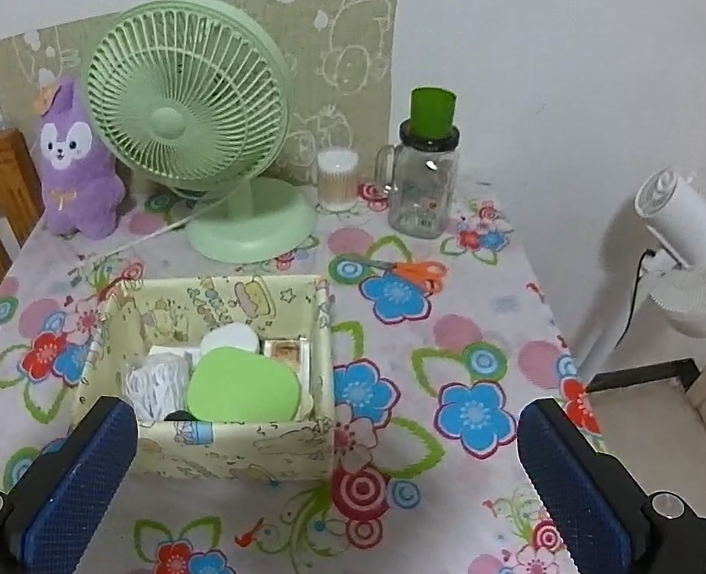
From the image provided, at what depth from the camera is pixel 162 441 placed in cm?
31.1

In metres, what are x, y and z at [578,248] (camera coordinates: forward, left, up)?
(0.858, -0.436, 0.070)

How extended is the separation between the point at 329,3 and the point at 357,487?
1.792ft

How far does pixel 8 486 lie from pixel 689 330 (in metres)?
0.94

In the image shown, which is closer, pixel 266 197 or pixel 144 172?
pixel 144 172

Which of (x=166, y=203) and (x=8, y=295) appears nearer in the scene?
(x=8, y=295)

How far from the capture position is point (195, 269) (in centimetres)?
57.0

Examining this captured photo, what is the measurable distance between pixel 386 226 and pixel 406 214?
44 mm

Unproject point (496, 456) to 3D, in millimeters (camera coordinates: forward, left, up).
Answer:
(402, -130, -153)

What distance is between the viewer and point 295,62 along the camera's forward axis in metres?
0.58

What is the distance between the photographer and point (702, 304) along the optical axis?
60.5 centimetres

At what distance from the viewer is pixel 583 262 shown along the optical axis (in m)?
0.88

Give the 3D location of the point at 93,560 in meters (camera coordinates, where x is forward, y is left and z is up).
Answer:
(0.311, 0.212, -0.232)

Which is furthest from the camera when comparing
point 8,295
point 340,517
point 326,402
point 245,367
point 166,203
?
point 166,203

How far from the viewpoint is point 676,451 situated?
1.13 meters

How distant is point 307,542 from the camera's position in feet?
1.13

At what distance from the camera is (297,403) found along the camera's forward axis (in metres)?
0.38

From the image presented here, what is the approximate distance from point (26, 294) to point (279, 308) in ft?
1.21

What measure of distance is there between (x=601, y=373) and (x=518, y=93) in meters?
0.94

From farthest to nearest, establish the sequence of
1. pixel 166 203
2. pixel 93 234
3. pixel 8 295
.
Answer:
pixel 166 203
pixel 93 234
pixel 8 295

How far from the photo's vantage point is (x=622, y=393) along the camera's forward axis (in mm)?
1287

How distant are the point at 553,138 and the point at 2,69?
33.51 inches

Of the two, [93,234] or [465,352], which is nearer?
[465,352]
